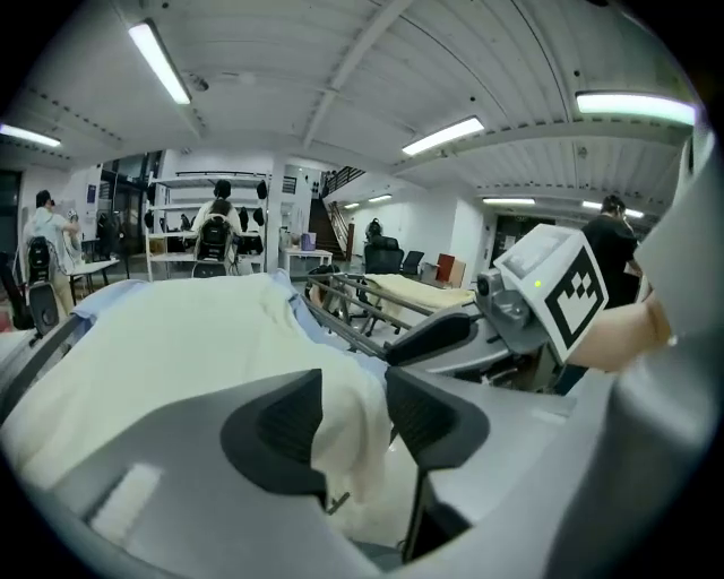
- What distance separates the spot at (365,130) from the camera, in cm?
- Approximately 222.4 centimetres.
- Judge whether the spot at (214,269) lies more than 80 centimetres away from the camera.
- Yes.
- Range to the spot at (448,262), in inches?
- Approximately 146.6 inches.
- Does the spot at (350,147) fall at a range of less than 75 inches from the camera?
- No.
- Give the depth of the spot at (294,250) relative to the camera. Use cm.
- Approximately 289.0 centimetres.
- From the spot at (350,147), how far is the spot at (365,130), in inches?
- Approximately 27.6 inches.
